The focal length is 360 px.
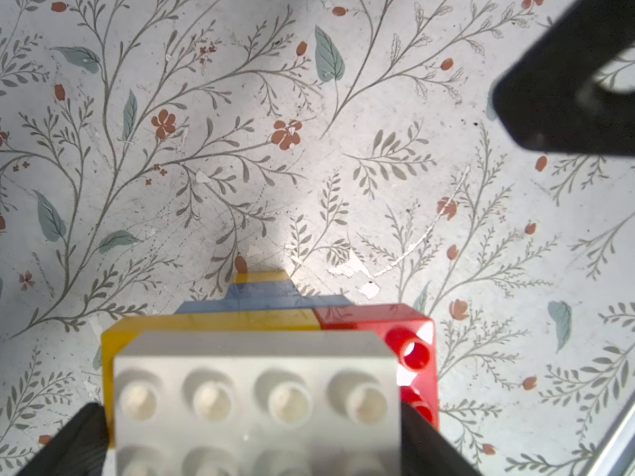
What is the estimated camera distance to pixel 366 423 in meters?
0.08

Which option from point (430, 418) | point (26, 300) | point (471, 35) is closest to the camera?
point (430, 418)

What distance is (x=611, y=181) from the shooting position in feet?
0.82

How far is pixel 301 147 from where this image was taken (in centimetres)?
21.8

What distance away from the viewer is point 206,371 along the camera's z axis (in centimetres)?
7.5

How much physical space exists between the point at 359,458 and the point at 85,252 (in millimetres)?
193

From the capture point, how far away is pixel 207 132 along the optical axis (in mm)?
208

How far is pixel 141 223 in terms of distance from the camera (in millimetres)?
202

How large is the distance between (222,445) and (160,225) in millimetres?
157

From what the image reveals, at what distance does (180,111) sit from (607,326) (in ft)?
0.92

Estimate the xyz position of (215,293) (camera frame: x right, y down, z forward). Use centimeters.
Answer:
(-6.3, 3.2, 21.2)

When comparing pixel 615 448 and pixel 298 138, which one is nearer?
pixel 298 138

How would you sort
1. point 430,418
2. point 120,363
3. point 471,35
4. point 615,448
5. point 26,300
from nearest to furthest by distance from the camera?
point 120,363 < point 430,418 < point 26,300 < point 471,35 < point 615,448

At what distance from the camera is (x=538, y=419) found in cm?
24.8

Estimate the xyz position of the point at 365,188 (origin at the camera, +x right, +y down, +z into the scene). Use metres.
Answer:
(0.026, -0.029, 0.226)

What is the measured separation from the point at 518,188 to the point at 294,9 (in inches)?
6.64

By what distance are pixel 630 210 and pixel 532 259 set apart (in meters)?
0.06

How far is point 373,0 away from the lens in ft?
0.73

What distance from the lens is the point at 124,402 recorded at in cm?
7.2

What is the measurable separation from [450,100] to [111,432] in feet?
0.77

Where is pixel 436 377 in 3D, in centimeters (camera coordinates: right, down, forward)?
(3.1, 3.6, 11.0)

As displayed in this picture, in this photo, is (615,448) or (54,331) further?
(615,448)

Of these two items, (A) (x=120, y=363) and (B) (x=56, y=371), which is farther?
(B) (x=56, y=371)
